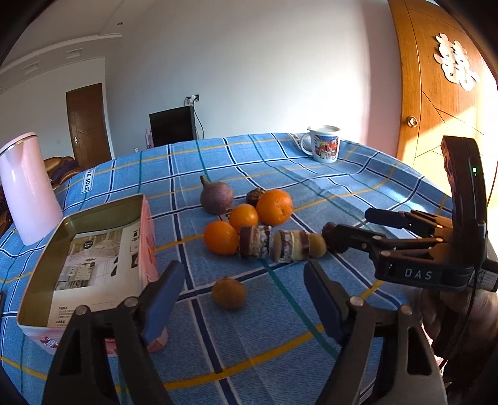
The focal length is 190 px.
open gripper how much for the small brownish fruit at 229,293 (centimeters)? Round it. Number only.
3
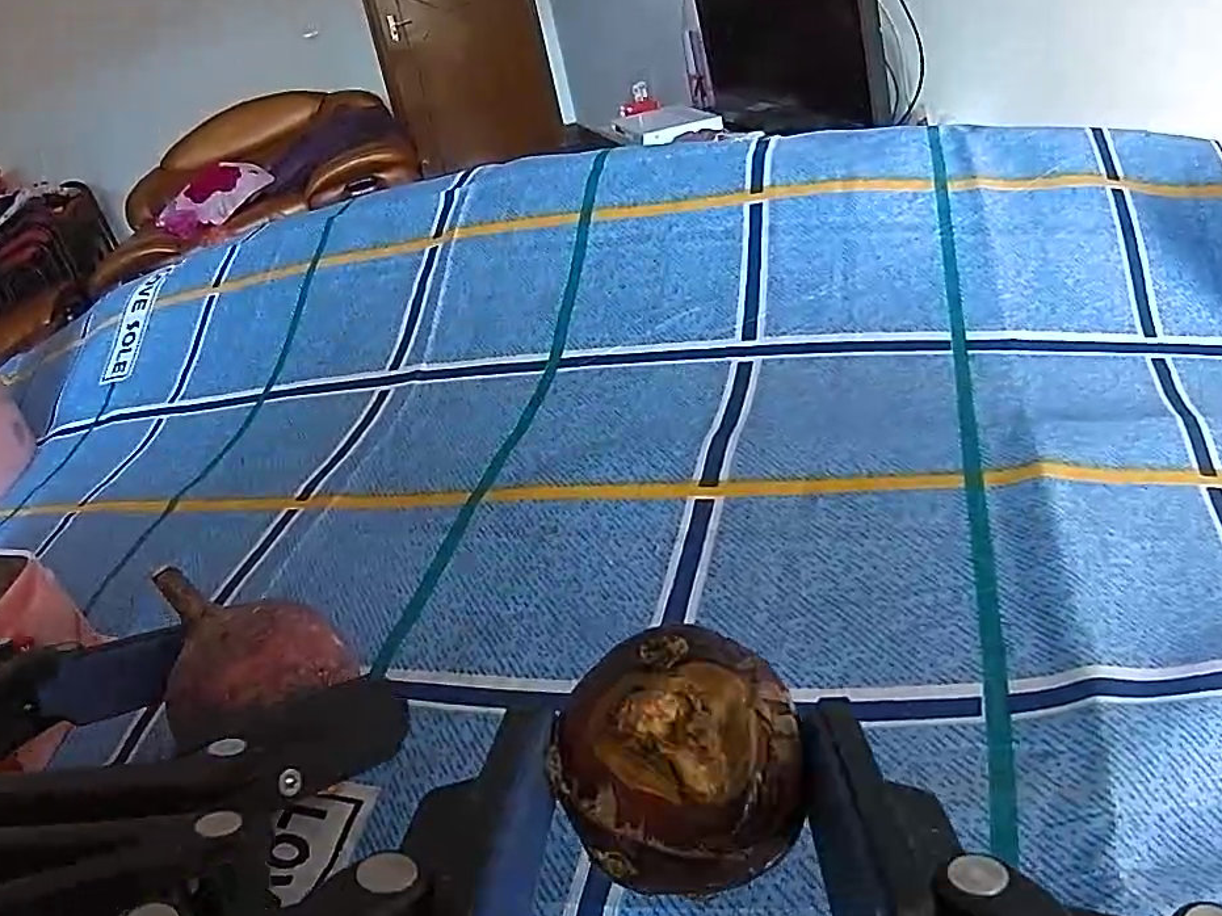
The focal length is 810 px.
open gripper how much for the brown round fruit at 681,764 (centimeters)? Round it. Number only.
4
